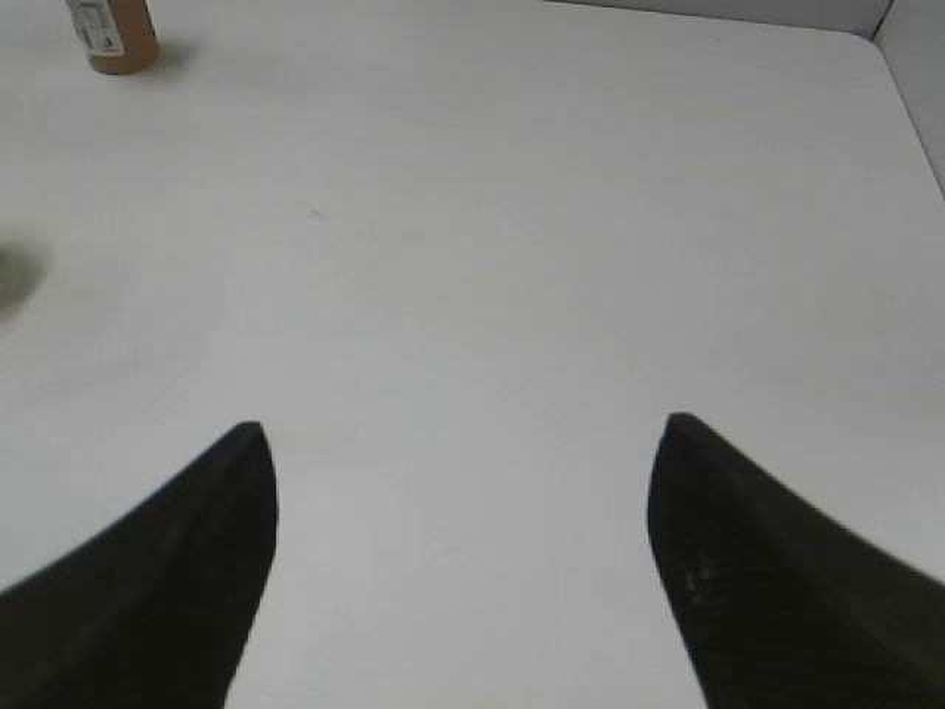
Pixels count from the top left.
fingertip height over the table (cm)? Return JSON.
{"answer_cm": 20.3}
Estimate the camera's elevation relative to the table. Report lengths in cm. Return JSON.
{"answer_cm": 31.5}
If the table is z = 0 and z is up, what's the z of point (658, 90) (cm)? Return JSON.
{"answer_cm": 0.0}
